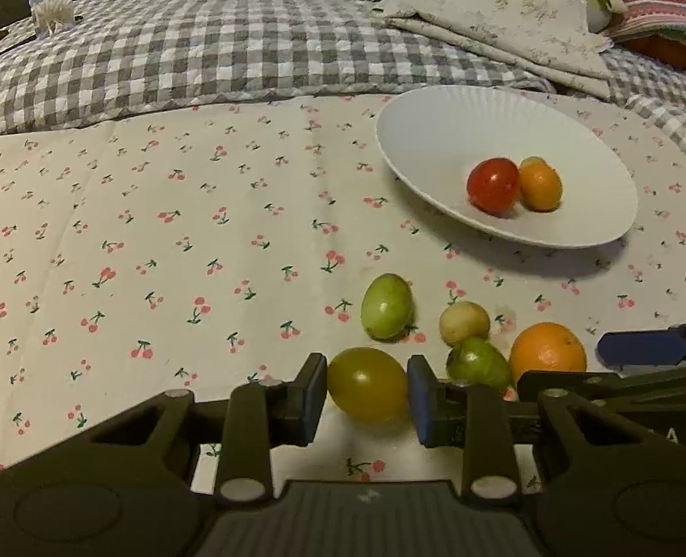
**Question:** how far between the spot at <547, 308> and the spot at <332, 425>
[A] 0.095 m [B] 0.149 m [C] 0.061 m [D] 0.039 m
**Answer:** B

**Question:** camera distance: the spot at <314, 61> less than the spot at <332, 425>?
[A] Yes [B] No
**Answer:** B

**Question:** what is distance between the spot at <68, 184> and the spot at <405, 277>
[A] 0.550 m [B] 0.296 m
**Answer:** B

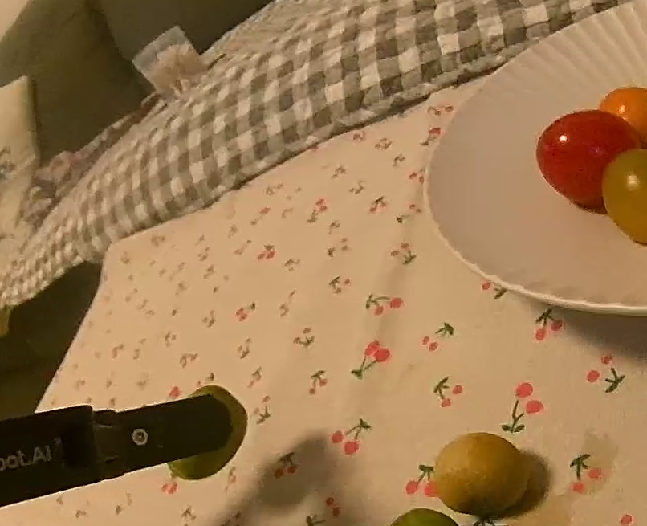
**Question:** how far between the spot at <6, 132> and the spot at <632, 132>
[A] 1.398 m [B] 14.314 m [C] 3.035 m [D] 6.591 m
**Answer:** A

**Question:** camera distance: the spot at <6, 132> less than the spot at <592, 184>?
[A] Yes [B] No
**Answer:** B

**Question:** what is distance between the spot at <592, 184> and the spot at <526, 374>
[A] 0.072 m [B] 0.045 m
**Answer:** A

